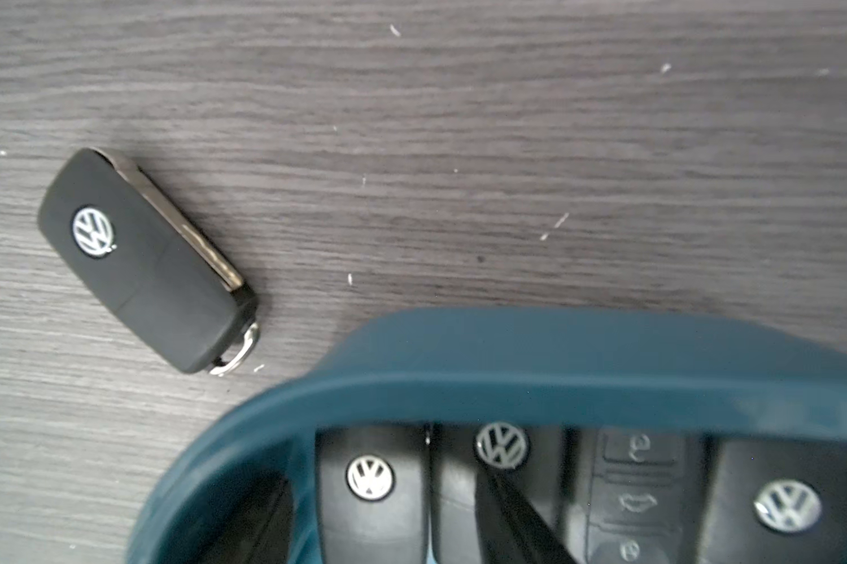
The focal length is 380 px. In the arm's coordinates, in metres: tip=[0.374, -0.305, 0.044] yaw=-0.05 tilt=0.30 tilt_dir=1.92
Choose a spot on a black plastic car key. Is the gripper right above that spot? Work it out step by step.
Black plastic car key: pixel (631, 517)
Where the gripper would land: (377, 495)
Gap right in the image ~ 0.059 m
Gap up in the image ~ 0.002 m
Image right, in the arm's axes = (cos(yaw), sin(yaw)) = (cos(-0.05), sin(-0.05)) = (0.999, -0.050)
Image up, in the arm's axes = (-sin(yaw), cos(yaw)) = (0.050, 0.999)
Move = gap right * image right + gap up * image up = 0.059 * (0.999, -0.050) + 0.002 * (0.050, 0.999) = (0.059, -0.001) m
Goal = tip + move = (0.374, -0.305) + (0.059, -0.001) = (0.433, -0.306) m
Length of the move = sqrt(0.059**2 + (-0.001)**2) = 0.059 m
Lined up (within 0.02 m)? 0.059 >= 0.02, so no
